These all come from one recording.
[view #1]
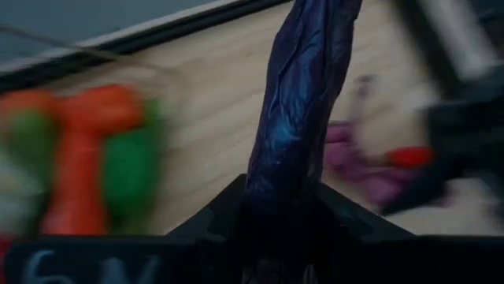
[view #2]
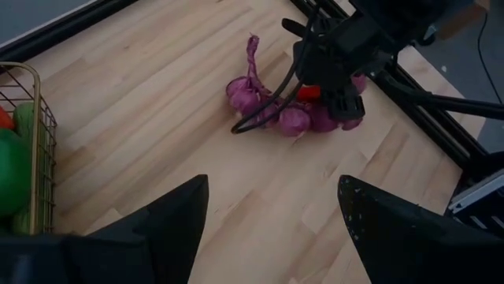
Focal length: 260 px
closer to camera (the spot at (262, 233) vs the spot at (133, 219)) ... The spot at (133, 219)
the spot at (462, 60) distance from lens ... 2175 mm
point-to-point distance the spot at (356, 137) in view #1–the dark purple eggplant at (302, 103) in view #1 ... 430 mm
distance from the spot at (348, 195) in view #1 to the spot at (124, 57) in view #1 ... 417 mm
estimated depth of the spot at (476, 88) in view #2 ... 2118 mm
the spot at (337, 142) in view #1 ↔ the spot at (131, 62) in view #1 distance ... 344 mm
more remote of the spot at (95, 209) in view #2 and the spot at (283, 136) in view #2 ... The spot at (283, 136) in view #2
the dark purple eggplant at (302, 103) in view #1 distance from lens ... 71 mm
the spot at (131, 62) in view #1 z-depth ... 370 mm
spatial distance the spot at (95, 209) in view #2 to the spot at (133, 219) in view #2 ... 352 mm
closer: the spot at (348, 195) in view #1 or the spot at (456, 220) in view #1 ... The spot at (348, 195) in view #1
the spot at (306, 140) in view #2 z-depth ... 485 mm
